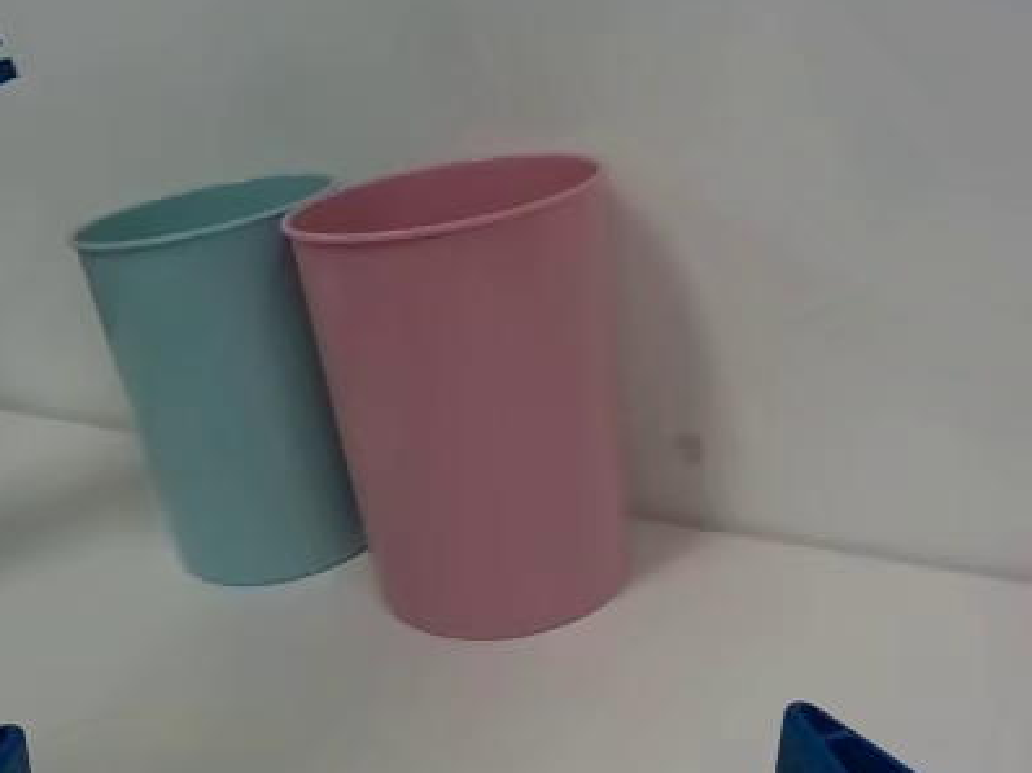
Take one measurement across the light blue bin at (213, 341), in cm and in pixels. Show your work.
Physical span ≈ 26.9 cm
Edges: (198, 191), (260, 583)
Apparent span = √((260 − 198)² + (583 − 191)²) = 397 px
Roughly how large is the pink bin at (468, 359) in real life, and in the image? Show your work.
Physical span ≈ 26.9 cm
Edges: (433, 167), (557, 623)
Apparent span = √((557 − 433)² + (623 − 167)²) = 473 px
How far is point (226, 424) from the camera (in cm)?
58.9
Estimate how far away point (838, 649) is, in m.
0.48
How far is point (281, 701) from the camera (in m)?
0.53
